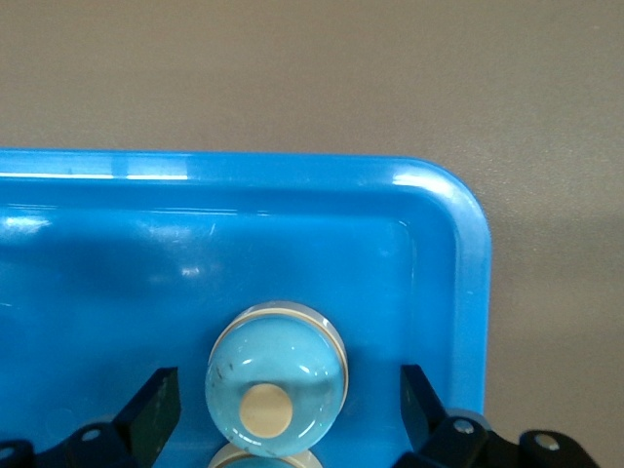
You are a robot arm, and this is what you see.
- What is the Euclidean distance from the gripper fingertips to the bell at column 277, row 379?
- 0.9 inches
